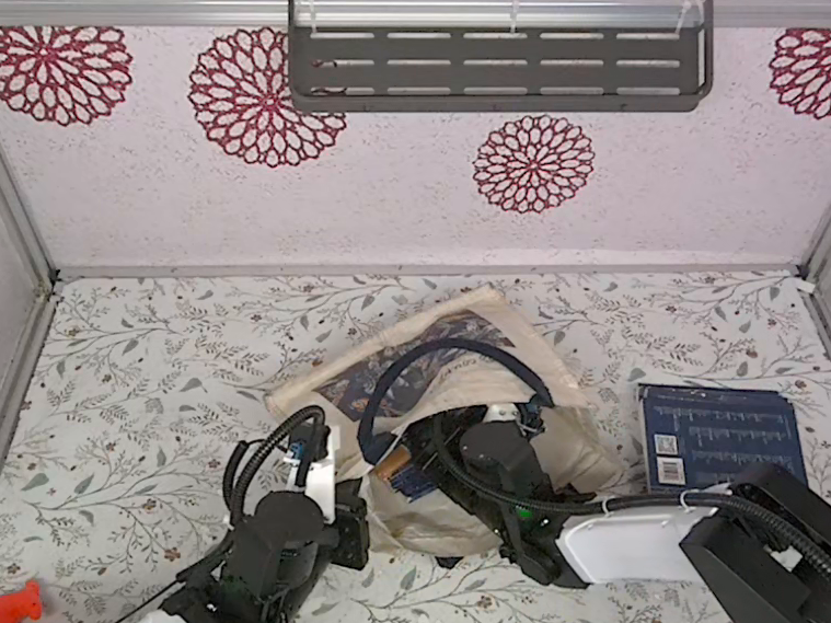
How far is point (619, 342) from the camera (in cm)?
115.6
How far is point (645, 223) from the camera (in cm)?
122.3
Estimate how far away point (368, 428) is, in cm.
81.7
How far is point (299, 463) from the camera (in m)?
0.713
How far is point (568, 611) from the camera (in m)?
0.907
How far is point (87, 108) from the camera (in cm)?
106.3
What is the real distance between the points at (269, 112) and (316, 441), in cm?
53.7
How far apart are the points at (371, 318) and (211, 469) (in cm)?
32.5
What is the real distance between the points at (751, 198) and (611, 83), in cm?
36.2
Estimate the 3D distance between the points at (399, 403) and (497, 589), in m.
0.239
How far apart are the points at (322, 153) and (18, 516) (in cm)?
60.7
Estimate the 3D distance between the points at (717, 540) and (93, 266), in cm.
103.9
